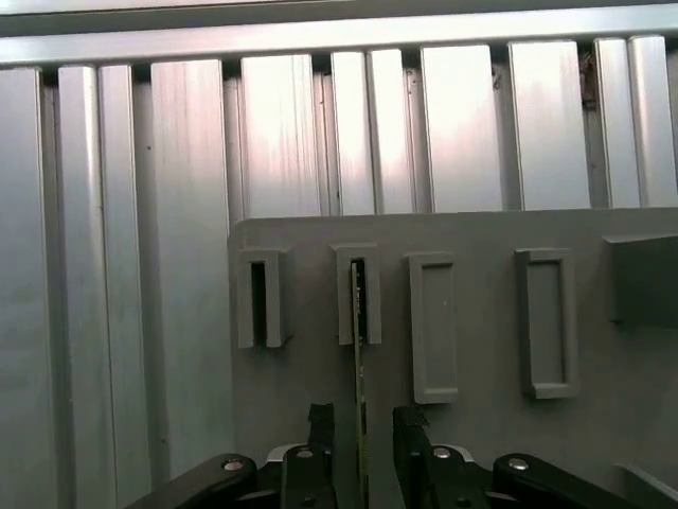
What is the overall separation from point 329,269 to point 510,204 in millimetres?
85

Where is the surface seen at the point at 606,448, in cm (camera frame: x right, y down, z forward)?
(11.2, 7.8, 17.3)

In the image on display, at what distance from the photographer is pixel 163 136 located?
18.4 cm

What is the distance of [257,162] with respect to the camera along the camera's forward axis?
0.18m

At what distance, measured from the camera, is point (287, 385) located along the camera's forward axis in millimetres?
172

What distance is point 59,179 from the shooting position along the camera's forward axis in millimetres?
184

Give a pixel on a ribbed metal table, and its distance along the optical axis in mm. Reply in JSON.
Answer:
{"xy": [159, 211], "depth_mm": 182}

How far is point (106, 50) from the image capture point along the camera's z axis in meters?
0.18

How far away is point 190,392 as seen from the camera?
7.03 inches

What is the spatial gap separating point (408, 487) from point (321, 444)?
2.9 centimetres

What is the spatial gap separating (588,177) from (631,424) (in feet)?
0.35

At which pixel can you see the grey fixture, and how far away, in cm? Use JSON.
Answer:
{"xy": [481, 435], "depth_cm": 17.2}

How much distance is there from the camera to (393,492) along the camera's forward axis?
0.556ft

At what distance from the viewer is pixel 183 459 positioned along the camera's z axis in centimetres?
17.7

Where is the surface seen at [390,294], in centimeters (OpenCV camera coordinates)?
(2.2, 1.4, 17.1)

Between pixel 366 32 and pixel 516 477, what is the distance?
7.04 inches
